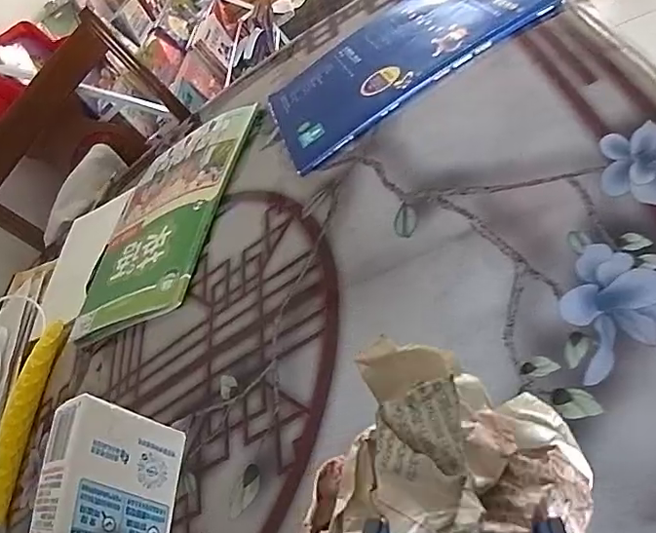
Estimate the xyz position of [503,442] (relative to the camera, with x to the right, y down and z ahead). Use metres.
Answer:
(0.039, 0.039, 0.126)

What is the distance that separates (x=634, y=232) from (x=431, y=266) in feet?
0.377

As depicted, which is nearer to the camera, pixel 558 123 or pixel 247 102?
pixel 558 123

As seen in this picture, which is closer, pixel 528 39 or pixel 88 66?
pixel 528 39

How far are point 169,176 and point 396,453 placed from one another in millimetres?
564

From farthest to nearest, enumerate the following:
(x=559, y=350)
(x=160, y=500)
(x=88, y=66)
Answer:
(x=88, y=66) → (x=559, y=350) → (x=160, y=500)

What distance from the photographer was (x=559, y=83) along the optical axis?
37.1 centimetres

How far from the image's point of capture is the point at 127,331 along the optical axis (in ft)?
1.737

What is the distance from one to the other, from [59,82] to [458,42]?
0.843 metres

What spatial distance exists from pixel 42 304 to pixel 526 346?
65.5 cm

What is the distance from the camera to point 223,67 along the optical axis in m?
1.563

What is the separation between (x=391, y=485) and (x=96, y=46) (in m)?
1.131

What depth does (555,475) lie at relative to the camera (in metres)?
0.121

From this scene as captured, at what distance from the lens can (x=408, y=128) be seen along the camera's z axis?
43.7 cm

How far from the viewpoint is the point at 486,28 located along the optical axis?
1.482 ft

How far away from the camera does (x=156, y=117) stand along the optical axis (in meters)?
1.211

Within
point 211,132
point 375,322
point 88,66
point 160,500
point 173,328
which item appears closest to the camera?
point 160,500

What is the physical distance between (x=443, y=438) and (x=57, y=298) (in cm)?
66.9

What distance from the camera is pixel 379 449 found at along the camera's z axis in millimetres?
133

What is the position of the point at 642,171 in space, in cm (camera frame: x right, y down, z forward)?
(16.2, -5.7, 28.5)

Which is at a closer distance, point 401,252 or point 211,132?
point 401,252

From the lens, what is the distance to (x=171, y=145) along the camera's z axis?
754 mm

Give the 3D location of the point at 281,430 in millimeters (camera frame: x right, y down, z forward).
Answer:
(-28, 92, 334)
